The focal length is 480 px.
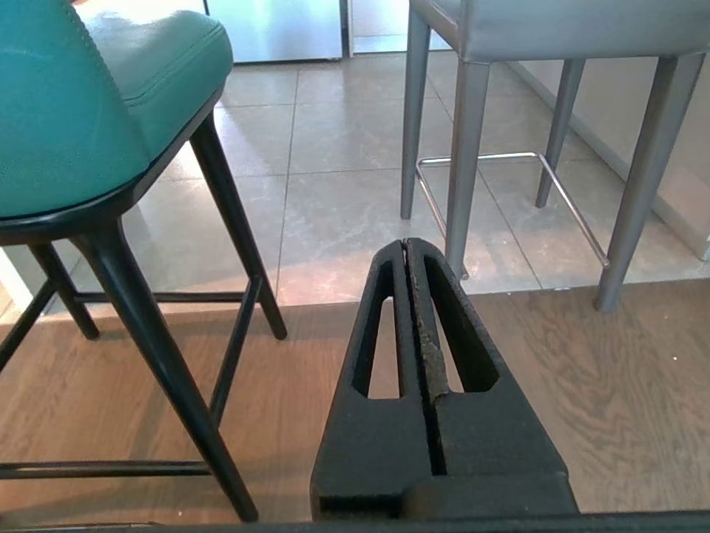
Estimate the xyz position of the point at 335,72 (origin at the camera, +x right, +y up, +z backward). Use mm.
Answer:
(-90, 919, -2261)

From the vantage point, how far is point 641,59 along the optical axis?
1.21m

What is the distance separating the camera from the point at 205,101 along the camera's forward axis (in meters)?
0.54

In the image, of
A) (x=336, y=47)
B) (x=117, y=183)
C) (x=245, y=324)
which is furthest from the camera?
(x=336, y=47)

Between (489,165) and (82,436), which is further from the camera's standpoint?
(489,165)

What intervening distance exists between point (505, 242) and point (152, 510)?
3.133 ft

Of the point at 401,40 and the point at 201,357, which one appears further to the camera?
the point at 401,40

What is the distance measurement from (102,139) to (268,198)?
3.457 feet

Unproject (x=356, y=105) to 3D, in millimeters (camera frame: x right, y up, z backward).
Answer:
(10, 653, -1938)

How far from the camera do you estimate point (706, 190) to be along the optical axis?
1013 millimetres

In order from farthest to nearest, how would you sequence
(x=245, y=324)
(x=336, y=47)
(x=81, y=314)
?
(x=336, y=47) → (x=81, y=314) → (x=245, y=324)

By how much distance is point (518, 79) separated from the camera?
2.12 m

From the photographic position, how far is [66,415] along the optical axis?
0.86 m

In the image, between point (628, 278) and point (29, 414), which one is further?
point (628, 278)

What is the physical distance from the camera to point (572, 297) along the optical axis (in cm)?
105.1

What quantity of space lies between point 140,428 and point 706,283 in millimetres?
1237

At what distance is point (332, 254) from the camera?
1202mm

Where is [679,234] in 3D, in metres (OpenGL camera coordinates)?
(0.832, 0.082, -1.186)

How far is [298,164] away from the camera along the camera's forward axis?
1.57 meters

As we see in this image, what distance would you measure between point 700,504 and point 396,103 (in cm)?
167.2

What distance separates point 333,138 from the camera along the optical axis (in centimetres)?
171.3

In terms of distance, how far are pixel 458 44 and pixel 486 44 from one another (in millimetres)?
47

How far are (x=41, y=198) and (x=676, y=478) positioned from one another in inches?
36.15
